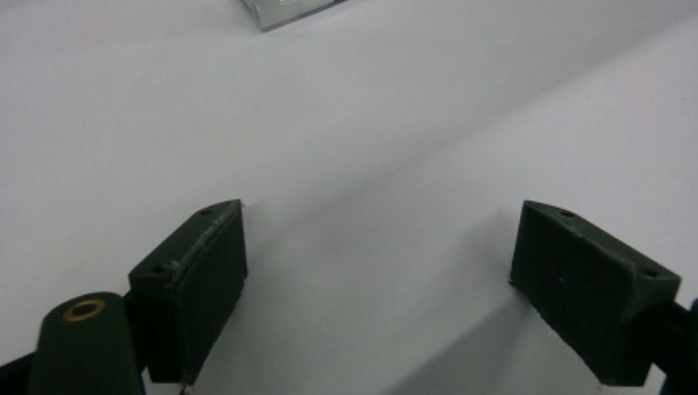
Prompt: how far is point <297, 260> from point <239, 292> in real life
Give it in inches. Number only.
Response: 1

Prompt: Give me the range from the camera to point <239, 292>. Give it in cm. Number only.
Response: 9

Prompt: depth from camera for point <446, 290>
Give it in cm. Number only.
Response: 10

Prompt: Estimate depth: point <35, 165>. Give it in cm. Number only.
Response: 12

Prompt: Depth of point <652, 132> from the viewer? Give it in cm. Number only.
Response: 13

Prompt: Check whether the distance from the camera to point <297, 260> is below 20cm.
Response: yep

